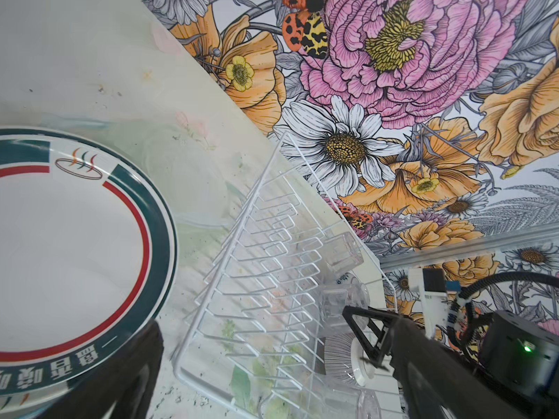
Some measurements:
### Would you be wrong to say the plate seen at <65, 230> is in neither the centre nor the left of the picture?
yes

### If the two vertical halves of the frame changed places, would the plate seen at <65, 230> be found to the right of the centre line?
yes

